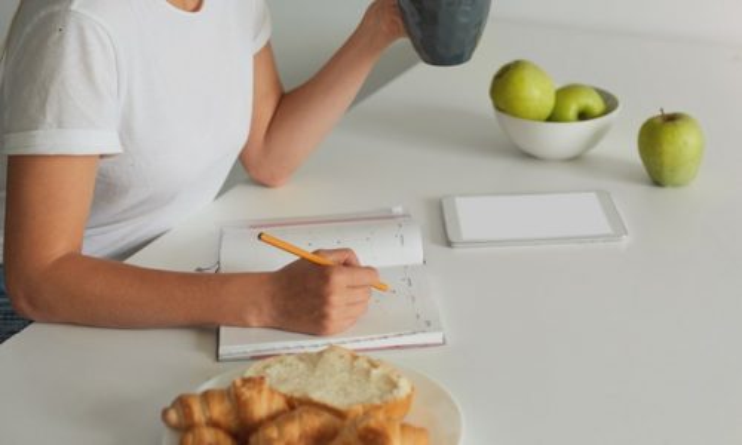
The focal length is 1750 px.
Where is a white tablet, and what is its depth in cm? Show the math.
Location: (532, 218)
Edge pixels: (444, 220), (621, 218)
Apparent size = sqrt((621 - 444)**2 + (220 - 218)**2) = 177 px
True size ~ 19.4 cm
Depth = focal length * true size / apparent size = 1750 * 19.4 / 177 = 191.8 cm
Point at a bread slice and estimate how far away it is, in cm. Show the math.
Location: (339, 381)
Edge pixels: (250, 367), (413, 395)
Apparent size = sqrt((413 - 250)**2 + (395 - 367)**2) = 165 px
True size ~ 14.8 cm
Depth = focal length * true size / apparent size = 1750 * 14.8 / 165 = 157.0 cm
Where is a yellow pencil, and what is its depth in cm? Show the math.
Location: (306, 254)
Edge pixels: (258, 235), (388, 289)
Apparent size = sqrt((388 - 258)**2 + (289 - 235)**2) = 141 px
True size ~ 13.6 cm
Depth = focal length * true size / apparent size = 1750 * 13.6 / 141 = 168.8 cm
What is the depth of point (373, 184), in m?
2.03
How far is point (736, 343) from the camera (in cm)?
168.4
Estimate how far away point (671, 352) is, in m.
1.67
